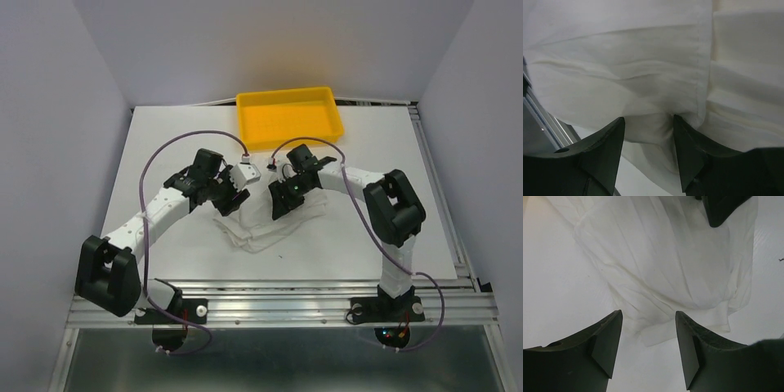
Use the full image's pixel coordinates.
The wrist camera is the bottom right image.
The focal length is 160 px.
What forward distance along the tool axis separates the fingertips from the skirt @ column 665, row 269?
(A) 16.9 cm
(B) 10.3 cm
(B) 10.3 cm
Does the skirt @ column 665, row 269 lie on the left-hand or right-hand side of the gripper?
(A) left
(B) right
(B) right
